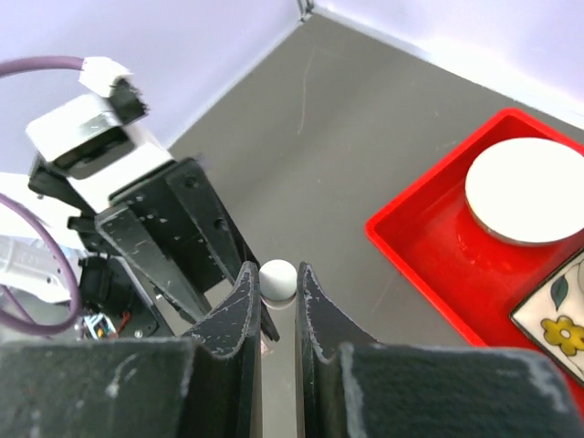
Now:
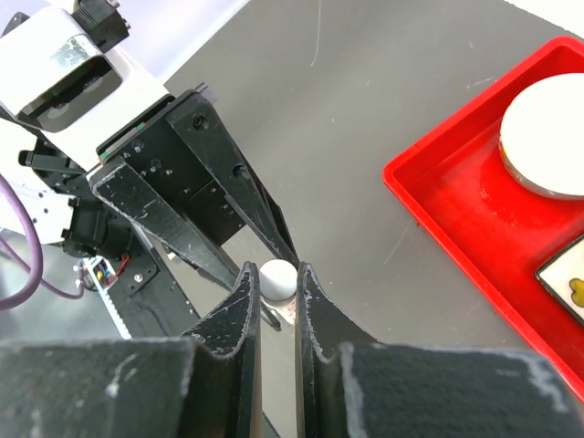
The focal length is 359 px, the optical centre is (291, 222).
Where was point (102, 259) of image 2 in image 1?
[103, 317]
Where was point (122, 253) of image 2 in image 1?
[123, 310]
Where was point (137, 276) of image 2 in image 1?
[137, 333]
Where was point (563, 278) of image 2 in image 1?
[535, 319]
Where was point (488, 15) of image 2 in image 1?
[449, 88]
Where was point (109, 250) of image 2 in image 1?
[111, 308]
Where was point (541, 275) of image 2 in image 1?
[515, 316]
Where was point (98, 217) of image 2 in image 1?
[103, 276]
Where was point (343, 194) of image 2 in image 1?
[330, 248]
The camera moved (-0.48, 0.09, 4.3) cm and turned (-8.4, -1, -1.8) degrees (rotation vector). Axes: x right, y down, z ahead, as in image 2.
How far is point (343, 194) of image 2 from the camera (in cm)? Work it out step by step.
Match in image 1: (330, 248)
Lens distortion: small
Without the rotation = (330, 248) rotated by (8.4, 1, 1.8) degrees = (336, 197)
Parallax in x = 336 - 343 = -7 px, too small to triangulate
Depth ≈ 55.5 cm
